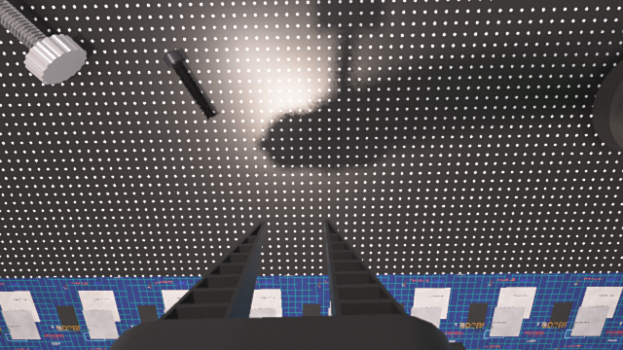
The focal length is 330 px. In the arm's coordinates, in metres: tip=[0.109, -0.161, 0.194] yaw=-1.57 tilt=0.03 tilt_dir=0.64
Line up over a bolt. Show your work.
Bolt: at (188, 81)
Spot straight below the gripper: (302, 161)
Offset right in the image ~ -0.090 m
Offset up in the image ~ 0.072 m
Image right, in the arm's axes = (cos(yaw), sin(yaw)) = (cos(-1.57), sin(-1.57)) = (0.001, -1.000)
Image up, in the arm's axes = (-sin(yaw), cos(yaw)) = (1.000, 0.001)
Move = offset right * image right + offset up * image up = -0.090 * (0.001, -1.000) + 0.072 * (1.000, 0.001) = (0.072, 0.090) m
Goal = tip + move = (0.109, -0.161) + (0.072, 0.090) = (0.181, -0.071) m
Length of the move = sqrt(0.072**2 + 0.090**2) = 0.115 m
Already lined up (within 0.02 m)? 0.115 >= 0.02, so no
